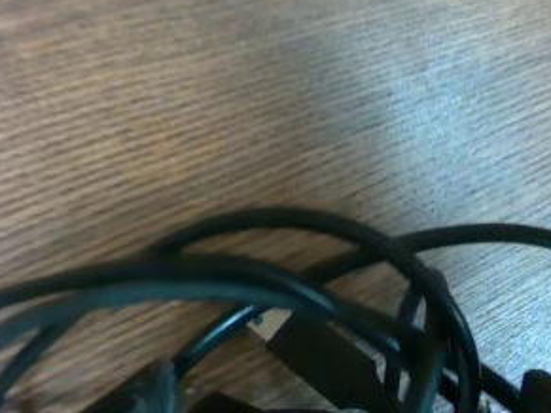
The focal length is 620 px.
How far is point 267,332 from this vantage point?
15.9 cm

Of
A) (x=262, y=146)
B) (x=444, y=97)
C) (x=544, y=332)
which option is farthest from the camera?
(x=544, y=332)

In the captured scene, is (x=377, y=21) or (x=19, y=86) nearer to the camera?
(x=19, y=86)

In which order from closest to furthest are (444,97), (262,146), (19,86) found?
(19,86), (262,146), (444,97)

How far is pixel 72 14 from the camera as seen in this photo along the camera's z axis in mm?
150

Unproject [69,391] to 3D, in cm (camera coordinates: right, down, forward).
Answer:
(-4.7, 4.3, 15.3)

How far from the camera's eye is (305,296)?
5.30 inches

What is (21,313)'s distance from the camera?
14.3cm

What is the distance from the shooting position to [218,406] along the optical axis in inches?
6.48

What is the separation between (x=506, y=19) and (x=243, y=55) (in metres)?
0.098

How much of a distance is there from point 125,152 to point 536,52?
5.69 inches

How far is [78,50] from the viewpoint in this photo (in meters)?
0.151

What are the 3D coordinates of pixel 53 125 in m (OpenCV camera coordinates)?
(-0.051, -0.019, 0.149)

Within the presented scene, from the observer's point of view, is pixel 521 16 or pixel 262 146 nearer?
pixel 262 146

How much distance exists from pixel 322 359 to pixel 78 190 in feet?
0.229

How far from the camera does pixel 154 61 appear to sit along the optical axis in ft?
0.516

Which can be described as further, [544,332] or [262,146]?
[544,332]

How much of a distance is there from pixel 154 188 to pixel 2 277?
39 millimetres

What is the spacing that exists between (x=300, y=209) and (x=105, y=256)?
0.171ft

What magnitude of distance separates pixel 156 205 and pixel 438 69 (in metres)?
0.097

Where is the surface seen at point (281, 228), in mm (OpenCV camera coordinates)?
(2, 6, 171)

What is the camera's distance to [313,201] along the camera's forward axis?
0.574ft

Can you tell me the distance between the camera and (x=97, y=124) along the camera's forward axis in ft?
0.502
